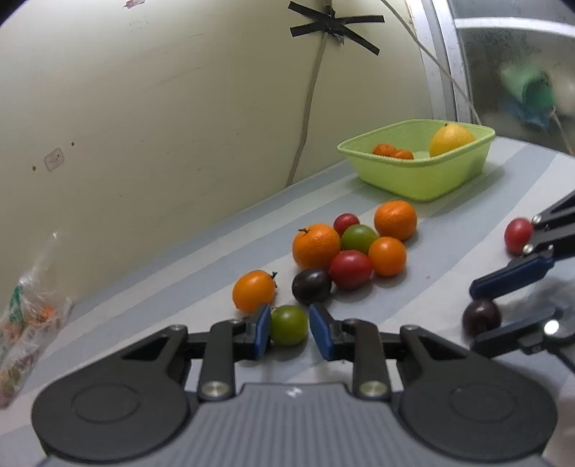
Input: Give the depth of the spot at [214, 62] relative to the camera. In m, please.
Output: 0.317 m
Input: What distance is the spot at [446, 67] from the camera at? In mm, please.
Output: 461 mm
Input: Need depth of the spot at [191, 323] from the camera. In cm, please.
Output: 22.2 cm
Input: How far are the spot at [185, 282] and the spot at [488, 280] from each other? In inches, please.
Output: 11.3 in
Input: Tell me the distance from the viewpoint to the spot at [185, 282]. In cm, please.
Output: 28.6 cm
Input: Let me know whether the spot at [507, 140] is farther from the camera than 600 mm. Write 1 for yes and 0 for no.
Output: 0
